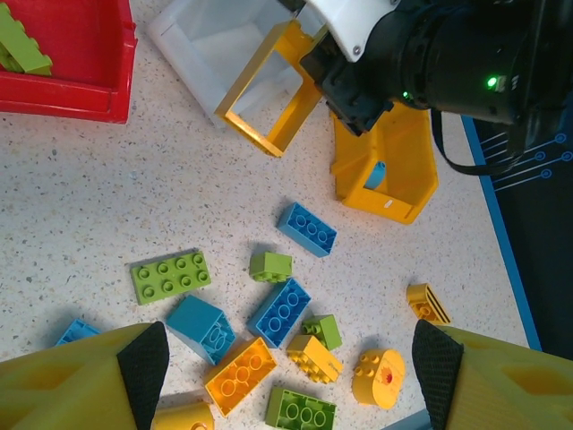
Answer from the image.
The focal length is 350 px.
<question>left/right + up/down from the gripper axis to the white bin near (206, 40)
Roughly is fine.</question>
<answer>left 104 mm, up 70 mm</answer>
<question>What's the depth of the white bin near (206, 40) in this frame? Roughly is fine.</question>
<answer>413 mm</answer>
